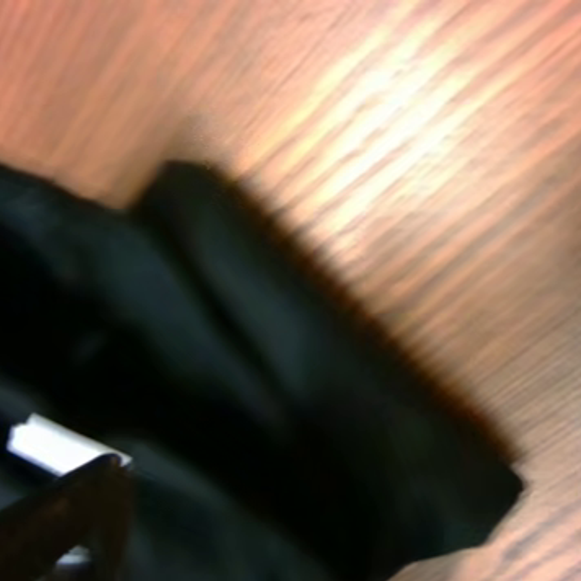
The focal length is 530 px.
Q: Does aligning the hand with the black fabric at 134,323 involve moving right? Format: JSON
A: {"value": false}
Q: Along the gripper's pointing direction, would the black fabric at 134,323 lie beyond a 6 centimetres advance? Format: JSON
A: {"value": true}
